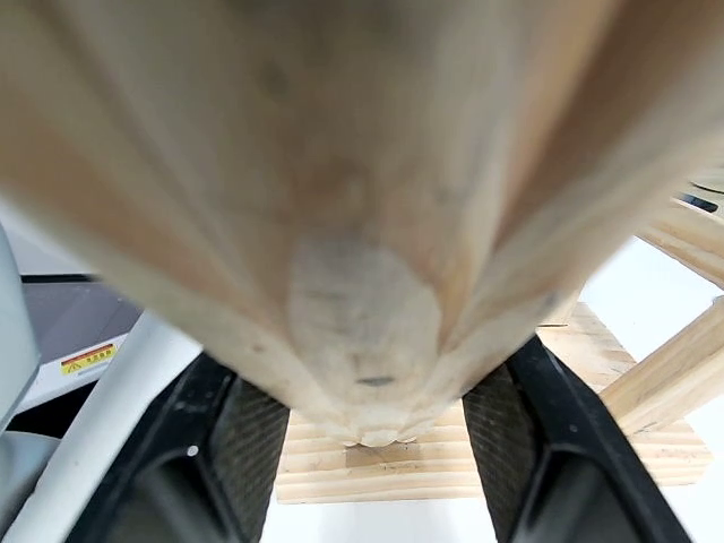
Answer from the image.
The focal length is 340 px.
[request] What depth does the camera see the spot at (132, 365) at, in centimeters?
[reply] 25.0 cm
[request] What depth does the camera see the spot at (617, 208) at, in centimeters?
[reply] 4.8 cm
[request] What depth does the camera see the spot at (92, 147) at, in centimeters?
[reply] 3.9 cm
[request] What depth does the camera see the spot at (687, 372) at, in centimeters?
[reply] 14.8 cm
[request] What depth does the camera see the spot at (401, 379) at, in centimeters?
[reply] 6.4 cm
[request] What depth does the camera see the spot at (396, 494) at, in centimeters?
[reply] 18.0 cm
